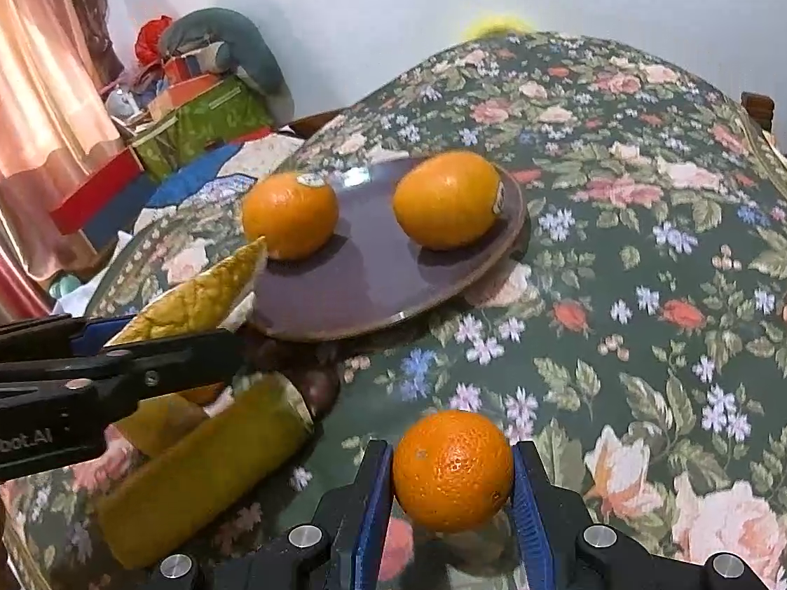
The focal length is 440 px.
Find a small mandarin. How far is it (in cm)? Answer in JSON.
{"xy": [452, 471], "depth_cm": 10.1}
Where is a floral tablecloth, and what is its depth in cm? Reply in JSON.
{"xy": [704, 334], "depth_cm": 18.9}
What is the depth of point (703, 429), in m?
0.161
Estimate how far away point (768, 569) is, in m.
0.116
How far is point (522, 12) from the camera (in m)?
1.049
